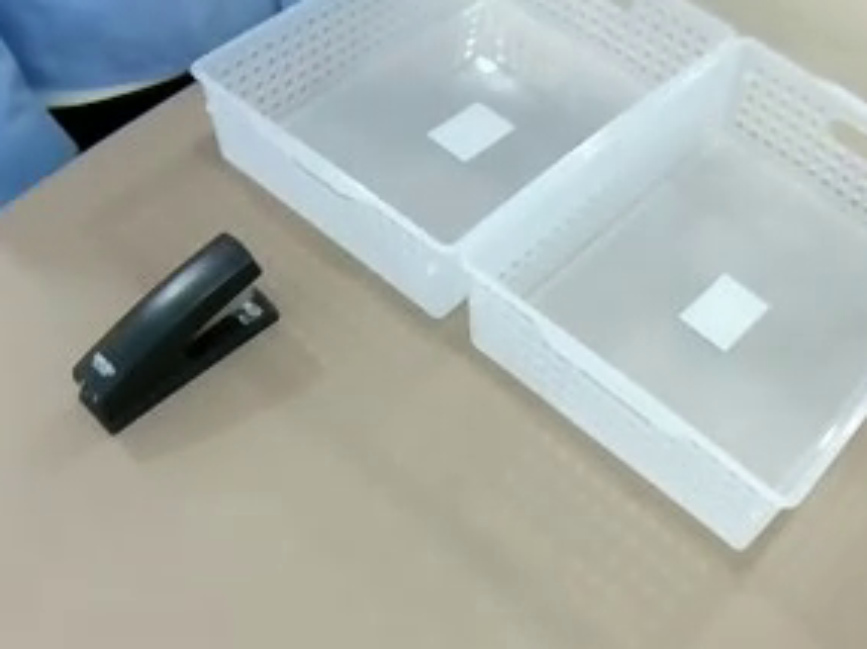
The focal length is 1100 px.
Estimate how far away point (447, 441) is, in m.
0.59
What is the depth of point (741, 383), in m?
0.62
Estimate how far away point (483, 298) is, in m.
0.57
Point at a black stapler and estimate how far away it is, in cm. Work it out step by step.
Location: (201, 313)
Endpoints: (82, 402), (259, 269)
Size in pixels = √((259 − 82)² + (402 − 269)²) = 221 px
True size ≈ 11.7 cm
Distance = focal length × true size ÷ size in pixels = 1100 × 11.7 ÷ 221 = 58.2 cm
